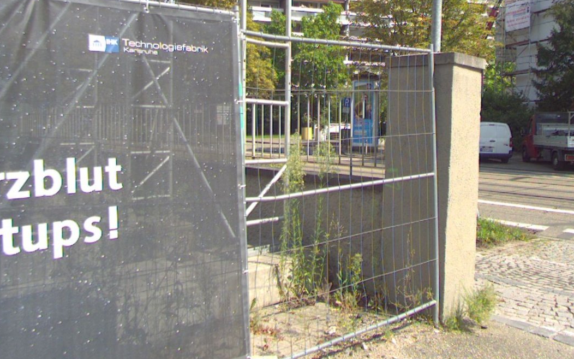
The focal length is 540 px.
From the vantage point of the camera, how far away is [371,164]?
4.78 metres

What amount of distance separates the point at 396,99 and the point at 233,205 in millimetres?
2445

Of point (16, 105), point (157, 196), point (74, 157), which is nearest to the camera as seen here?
point (16, 105)

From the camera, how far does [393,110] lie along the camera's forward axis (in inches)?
169

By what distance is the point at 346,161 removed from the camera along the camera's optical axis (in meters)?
4.98

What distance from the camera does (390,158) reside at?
14.0ft

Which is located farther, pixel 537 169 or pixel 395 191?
pixel 537 169

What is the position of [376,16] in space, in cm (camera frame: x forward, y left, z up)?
(2867, -487, 848)

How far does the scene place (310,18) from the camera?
50279 mm

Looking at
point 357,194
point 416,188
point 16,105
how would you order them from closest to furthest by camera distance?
point 16,105 < point 416,188 < point 357,194

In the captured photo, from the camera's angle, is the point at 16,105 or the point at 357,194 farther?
the point at 357,194

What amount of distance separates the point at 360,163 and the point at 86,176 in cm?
297

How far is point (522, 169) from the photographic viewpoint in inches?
801

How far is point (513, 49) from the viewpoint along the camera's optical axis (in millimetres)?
40489

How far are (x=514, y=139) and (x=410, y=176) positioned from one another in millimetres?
21717

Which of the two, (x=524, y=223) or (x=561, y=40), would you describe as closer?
(x=524, y=223)

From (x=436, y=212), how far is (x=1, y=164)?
8081mm

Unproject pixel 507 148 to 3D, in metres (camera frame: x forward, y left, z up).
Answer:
(23.45, -9.59, 1.30)

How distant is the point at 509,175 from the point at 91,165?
646 inches

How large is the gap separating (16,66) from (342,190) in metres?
3.19

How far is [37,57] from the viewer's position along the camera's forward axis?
221cm

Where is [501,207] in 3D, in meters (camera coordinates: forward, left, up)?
(10.95, -4.32, -0.53)

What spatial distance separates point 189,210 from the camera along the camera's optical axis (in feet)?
21.6
